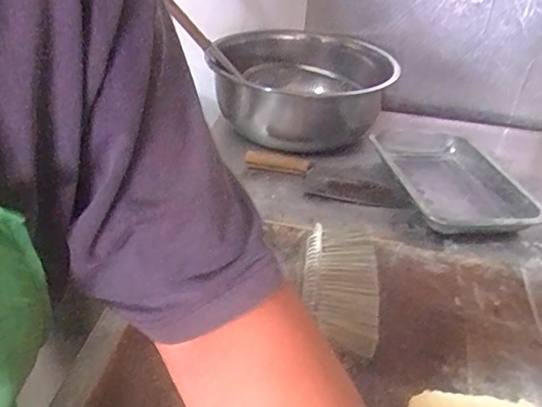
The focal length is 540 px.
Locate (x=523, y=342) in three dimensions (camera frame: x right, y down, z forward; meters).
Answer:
(0.287, 0.158, 0.610)

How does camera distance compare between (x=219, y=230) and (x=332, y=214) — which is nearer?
(x=219, y=230)

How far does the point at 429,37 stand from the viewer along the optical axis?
1.17 metres

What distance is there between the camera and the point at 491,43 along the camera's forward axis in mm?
1155

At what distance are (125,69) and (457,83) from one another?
1.11 metres

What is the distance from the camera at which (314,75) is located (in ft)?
3.86

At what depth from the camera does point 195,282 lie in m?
0.30

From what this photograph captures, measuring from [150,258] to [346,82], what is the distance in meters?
0.96

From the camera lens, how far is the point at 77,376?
0.56m

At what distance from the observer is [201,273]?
0.29 m

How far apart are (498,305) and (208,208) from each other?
498mm

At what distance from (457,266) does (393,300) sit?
12.1 centimetres

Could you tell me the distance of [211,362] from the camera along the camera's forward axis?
0.988 ft

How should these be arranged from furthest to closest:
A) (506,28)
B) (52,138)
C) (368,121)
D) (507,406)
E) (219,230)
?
(506,28)
(368,121)
(507,406)
(219,230)
(52,138)

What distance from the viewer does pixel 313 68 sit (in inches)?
46.56

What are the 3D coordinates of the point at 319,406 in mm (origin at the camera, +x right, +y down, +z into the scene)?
(25, 104, 274)

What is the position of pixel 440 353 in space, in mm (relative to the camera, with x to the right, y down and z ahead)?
(185, 163, 584)

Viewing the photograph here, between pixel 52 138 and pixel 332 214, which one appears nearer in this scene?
pixel 52 138

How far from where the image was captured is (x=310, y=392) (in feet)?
0.91

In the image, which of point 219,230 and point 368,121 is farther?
point 368,121

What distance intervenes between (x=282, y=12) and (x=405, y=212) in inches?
22.74

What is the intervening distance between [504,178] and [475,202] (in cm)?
6.8

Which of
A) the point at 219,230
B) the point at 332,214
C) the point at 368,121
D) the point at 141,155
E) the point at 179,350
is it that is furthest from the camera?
the point at 368,121
